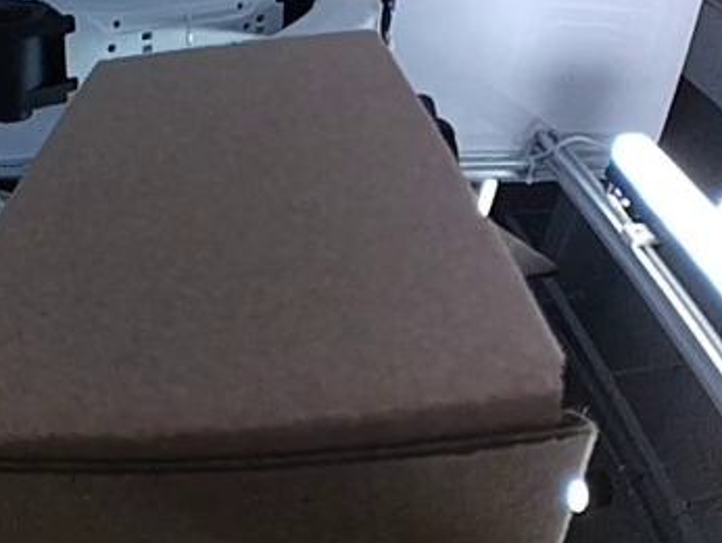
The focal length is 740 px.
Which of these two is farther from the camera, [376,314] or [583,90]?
[583,90]

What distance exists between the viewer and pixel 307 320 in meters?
0.065

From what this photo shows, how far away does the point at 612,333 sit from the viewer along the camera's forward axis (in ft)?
11.390

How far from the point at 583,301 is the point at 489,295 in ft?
12.427

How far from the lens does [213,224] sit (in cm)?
8.0

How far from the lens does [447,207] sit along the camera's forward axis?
8.1 cm

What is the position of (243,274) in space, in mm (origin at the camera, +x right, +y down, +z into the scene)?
(-12, 0, 72)

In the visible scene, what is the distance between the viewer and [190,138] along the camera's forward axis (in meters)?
0.102

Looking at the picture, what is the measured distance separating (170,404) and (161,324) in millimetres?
11

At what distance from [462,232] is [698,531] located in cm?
326.4

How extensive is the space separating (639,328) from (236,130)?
348.4cm

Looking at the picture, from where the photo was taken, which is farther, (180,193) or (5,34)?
(5,34)

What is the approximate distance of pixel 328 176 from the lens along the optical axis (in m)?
0.089

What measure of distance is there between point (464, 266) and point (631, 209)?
0.799m

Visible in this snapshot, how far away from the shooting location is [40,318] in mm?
66

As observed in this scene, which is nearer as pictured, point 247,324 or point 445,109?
point 247,324

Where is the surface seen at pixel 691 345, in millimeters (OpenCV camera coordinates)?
(321, 77, 668)

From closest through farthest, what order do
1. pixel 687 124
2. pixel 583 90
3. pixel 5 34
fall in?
1. pixel 5 34
2. pixel 583 90
3. pixel 687 124

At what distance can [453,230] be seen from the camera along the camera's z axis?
78 mm

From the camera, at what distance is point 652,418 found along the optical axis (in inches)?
125.57

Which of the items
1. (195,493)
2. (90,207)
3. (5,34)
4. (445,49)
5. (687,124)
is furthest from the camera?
(687,124)

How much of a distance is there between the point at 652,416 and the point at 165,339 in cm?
347.5

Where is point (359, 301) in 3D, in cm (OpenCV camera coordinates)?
(0.0, 0.3, 6.8)
